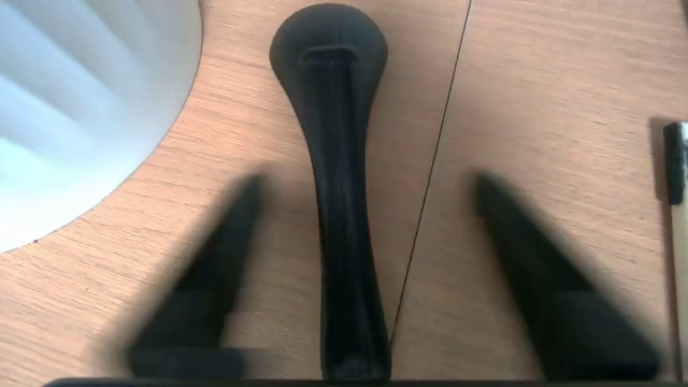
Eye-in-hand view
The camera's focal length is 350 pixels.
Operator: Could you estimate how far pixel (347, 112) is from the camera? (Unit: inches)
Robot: 5.3 in or so.
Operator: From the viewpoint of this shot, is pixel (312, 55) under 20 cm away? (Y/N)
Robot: Y
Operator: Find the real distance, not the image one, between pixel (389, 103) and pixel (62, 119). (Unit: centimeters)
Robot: Approximately 12.8 cm.
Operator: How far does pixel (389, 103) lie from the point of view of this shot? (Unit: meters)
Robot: The depth is 0.150 m.
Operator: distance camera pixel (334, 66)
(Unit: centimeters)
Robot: 13.9 cm or so.
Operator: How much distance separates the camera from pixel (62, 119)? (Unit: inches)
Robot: Around 5.2 in.
